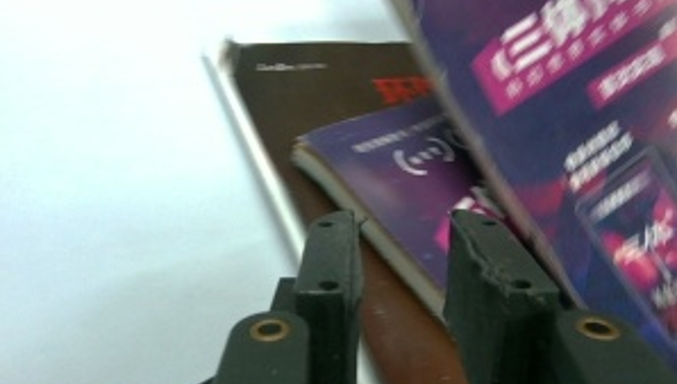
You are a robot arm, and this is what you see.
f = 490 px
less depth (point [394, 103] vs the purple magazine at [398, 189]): purple magazine at [398, 189]
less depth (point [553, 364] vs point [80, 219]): point [553, 364]
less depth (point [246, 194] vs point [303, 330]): point [303, 330]
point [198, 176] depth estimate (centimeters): 18
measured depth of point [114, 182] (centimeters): 17
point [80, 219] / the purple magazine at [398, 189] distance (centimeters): 11
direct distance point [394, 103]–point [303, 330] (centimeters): 18
